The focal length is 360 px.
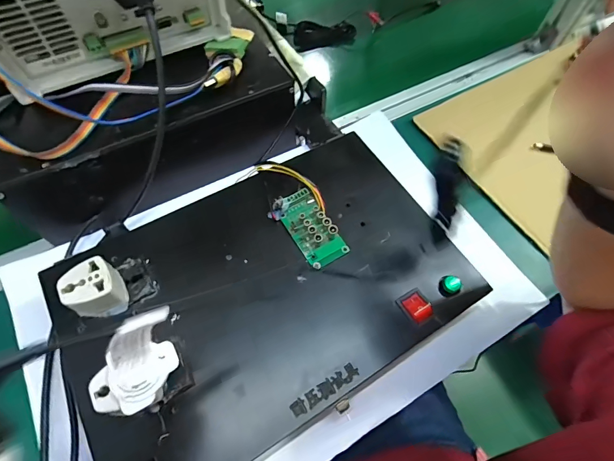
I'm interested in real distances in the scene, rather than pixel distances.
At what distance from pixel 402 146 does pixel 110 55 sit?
35.0cm

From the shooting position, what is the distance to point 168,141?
41.2 centimetres

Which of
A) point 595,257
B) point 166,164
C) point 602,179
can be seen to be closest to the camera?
point 602,179

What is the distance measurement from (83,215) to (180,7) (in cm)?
23.3

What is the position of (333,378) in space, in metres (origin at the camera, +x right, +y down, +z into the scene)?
(0.022, 0.120, 0.293)

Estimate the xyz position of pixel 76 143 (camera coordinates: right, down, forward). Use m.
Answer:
(-0.205, -0.078, 0.328)

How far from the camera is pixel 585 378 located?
0.243m

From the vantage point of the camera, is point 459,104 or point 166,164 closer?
point 166,164

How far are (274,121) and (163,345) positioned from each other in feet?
0.909

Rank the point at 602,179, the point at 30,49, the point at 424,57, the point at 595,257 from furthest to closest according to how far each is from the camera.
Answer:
the point at 424,57 → the point at 30,49 → the point at 595,257 → the point at 602,179

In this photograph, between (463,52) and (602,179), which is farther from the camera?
(463,52)

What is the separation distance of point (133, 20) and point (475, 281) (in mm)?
412

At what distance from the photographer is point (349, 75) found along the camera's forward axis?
1.018m

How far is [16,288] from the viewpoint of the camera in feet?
1.230

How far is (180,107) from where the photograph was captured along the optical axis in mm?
349

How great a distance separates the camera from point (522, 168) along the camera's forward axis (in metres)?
0.395

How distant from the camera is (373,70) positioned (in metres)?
0.972

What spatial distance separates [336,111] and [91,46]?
825 mm

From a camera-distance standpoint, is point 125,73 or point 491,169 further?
point 491,169

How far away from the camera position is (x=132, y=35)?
35.5cm

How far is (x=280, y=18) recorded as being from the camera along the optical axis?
24.36 inches

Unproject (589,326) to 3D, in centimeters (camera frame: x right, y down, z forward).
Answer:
(20.8, 7.0, 26.0)

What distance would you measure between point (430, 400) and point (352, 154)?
367mm
